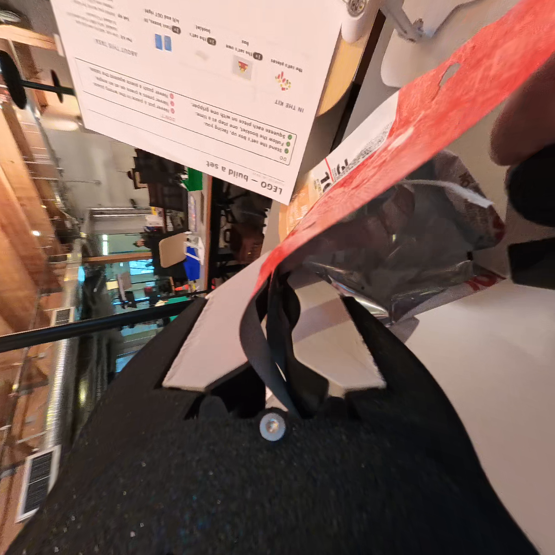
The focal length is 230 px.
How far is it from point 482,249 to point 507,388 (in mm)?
237

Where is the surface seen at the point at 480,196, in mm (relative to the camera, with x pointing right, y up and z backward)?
(106, 42, -122)

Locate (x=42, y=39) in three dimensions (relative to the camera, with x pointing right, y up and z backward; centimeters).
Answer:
(-396.4, 401.8, -392.6)

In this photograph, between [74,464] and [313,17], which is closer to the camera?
[74,464]

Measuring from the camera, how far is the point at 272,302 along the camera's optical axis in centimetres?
10.3

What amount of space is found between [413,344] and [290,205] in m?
0.271

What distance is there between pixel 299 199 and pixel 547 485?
0.398 m

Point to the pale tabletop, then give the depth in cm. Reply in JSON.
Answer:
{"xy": [480, 375], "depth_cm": 27.9}

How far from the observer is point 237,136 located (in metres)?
0.248

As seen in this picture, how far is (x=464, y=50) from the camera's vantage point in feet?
0.383

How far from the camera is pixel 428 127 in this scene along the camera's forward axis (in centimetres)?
7.1

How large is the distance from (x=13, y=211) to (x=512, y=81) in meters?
6.847

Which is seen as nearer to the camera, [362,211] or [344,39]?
[362,211]

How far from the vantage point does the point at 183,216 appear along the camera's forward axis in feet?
8.234

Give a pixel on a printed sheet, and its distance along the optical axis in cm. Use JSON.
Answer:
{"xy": [192, 90], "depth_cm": 23.5}

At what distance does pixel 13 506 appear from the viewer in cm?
330.1

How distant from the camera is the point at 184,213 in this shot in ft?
7.972

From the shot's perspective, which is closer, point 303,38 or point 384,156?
point 384,156

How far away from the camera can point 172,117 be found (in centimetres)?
25.7
